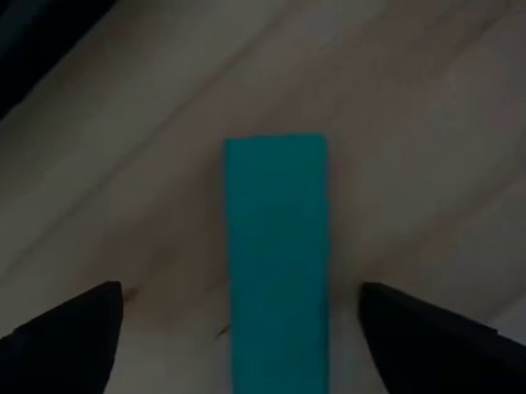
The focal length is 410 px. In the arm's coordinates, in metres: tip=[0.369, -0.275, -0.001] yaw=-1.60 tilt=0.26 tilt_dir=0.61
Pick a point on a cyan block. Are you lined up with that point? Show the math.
Cyan block: at (275, 280)
Going straight down, the gripper lands at: (245, 294)
Gap right in the picture ≈ 0.008 m
Gap up in the picture ≈ 0.006 m
Picture right, in the arm's axes = (cos(yaw), sin(yaw)) = (cos(-1.60), sin(-1.60)) = (-0.029, -1.000)
Picture up, in the arm's axes = (-sin(yaw), cos(yaw)) = (1.000, -0.029)
Move = gap right · picture right + gap up · picture up = 0.008 · (-0.029, -1.000) + 0.006 · (1.000, -0.029) = (0.006, -0.008) m
Goal = tip + move = (0.369, -0.275) + (0.006, -0.008) = (0.375, -0.283) m
Distance to move = √(0.006² + (-0.008)²) = 0.010 m
Lined up (within 0.02 m)? 0.010 < 0.02, so yes
